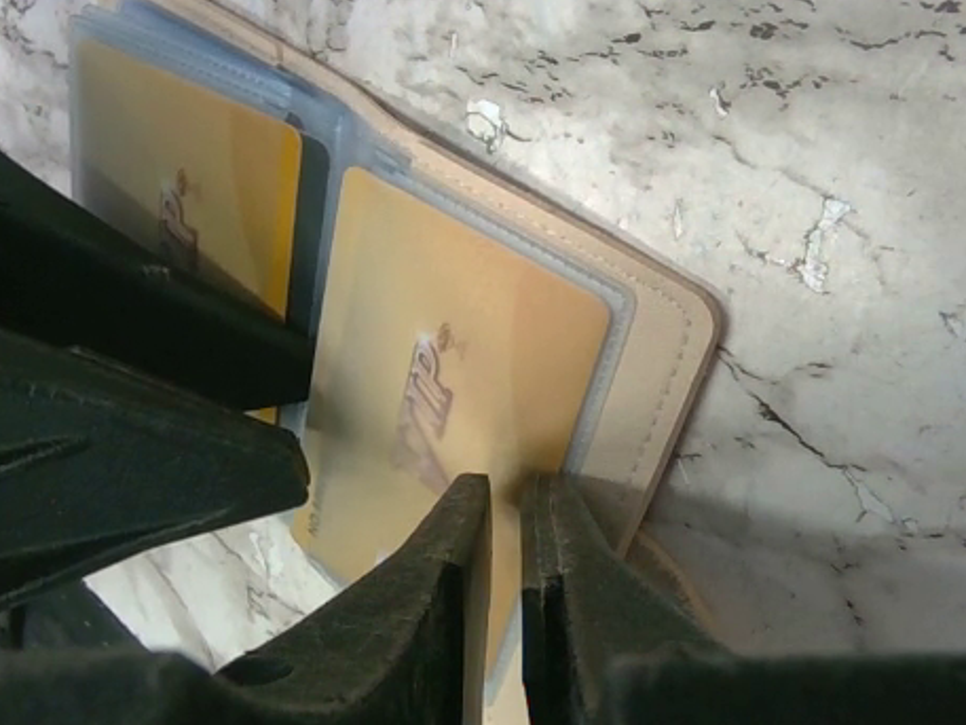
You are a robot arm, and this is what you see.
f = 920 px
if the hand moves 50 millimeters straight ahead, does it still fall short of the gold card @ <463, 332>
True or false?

false

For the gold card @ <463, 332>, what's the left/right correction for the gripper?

8 millimeters to the left

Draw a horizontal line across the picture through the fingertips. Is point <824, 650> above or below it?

below

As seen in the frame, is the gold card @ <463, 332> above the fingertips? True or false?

true

